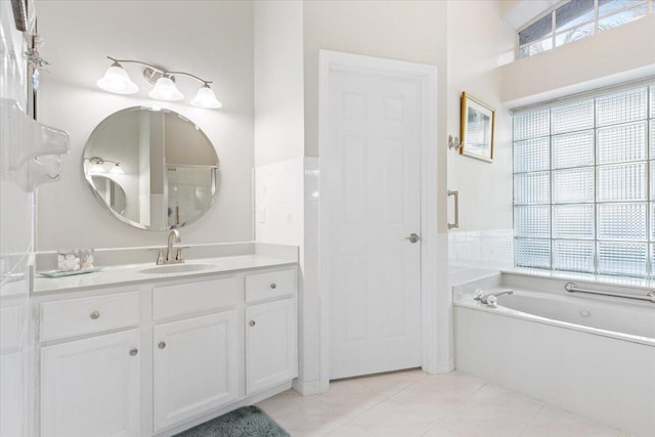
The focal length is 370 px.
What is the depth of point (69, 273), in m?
1.902
